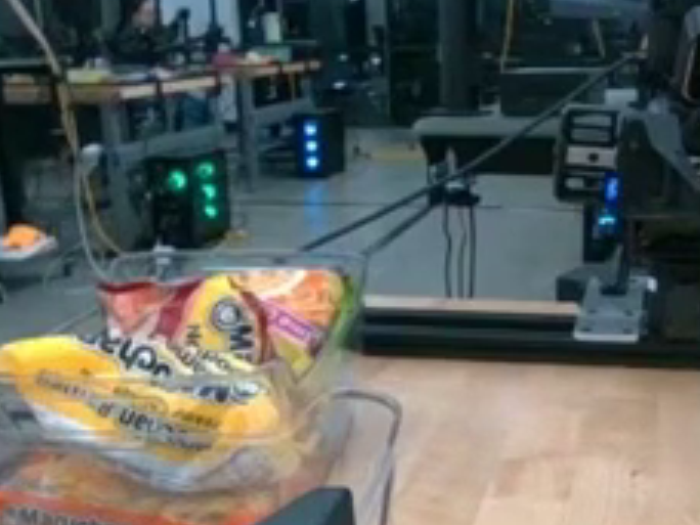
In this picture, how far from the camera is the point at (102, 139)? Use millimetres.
4843
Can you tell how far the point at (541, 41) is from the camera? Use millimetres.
1234
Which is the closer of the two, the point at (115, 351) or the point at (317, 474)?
point at (115, 351)
